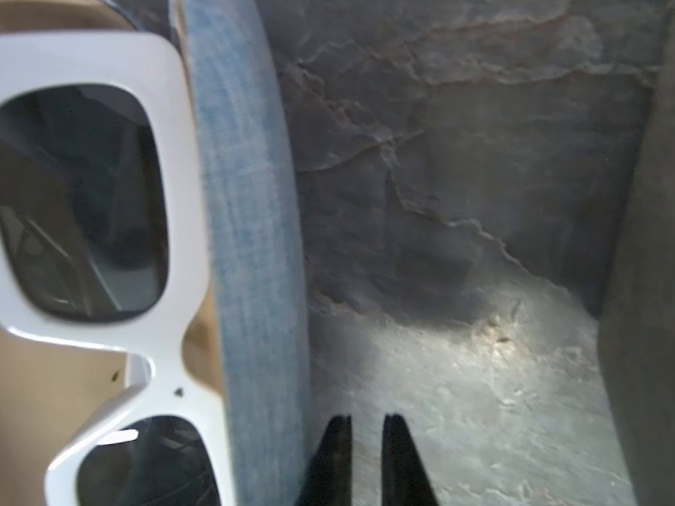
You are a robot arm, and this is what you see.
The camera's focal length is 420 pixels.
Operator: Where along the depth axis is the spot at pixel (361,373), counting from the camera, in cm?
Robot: Around 13 cm
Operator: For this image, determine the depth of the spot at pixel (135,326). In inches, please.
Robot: Around 4 in
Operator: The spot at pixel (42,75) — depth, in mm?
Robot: Around 80 mm
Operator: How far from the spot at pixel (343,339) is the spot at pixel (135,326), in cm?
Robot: Around 5 cm
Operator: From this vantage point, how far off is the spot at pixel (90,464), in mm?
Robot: Around 108 mm
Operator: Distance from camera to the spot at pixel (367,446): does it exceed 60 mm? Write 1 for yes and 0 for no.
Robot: 1
